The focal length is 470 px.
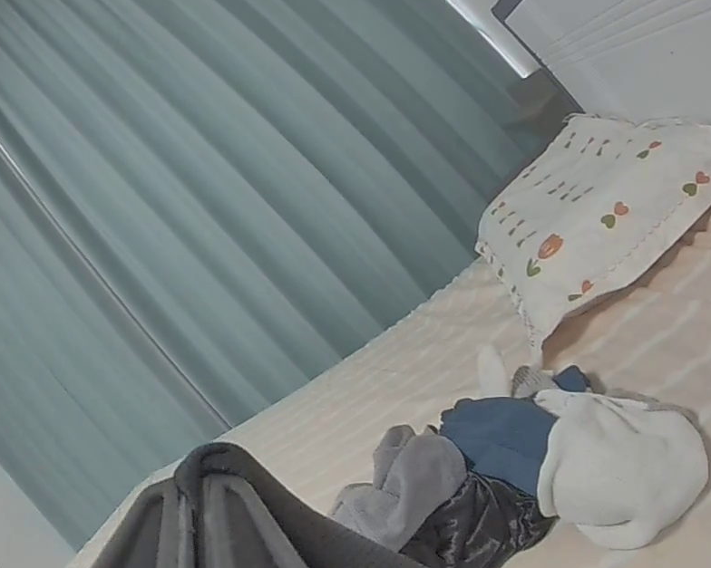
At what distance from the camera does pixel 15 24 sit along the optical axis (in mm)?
1510

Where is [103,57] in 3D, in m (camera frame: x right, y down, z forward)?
(-0.950, -0.913, 1.547)

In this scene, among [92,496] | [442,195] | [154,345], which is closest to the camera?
[442,195]

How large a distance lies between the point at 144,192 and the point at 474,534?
5.469ft

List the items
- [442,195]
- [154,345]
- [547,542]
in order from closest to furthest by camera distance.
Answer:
[547,542] → [442,195] → [154,345]

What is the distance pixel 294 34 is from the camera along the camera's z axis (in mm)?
1504

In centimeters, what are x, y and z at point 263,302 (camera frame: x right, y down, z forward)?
(-34.6, 7.2, 179.7)

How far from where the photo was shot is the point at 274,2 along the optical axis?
1.47 m

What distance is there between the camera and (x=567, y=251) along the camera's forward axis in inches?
29.26

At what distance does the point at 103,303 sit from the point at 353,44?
4.857ft

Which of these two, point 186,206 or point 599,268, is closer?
point 599,268

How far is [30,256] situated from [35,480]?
57.70 inches

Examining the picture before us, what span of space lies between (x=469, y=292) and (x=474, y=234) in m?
0.52

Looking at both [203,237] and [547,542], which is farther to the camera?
[203,237]

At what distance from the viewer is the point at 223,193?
168.6 cm

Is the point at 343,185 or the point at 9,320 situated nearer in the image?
the point at 343,185

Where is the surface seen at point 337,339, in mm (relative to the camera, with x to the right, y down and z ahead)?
(-62, 208, 1813)

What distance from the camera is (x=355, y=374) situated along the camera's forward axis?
4.228ft

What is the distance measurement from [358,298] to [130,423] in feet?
4.15

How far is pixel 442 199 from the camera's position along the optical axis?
1.64 meters

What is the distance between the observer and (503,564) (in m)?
0.47

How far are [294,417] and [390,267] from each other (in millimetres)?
648

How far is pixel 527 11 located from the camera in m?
0.96
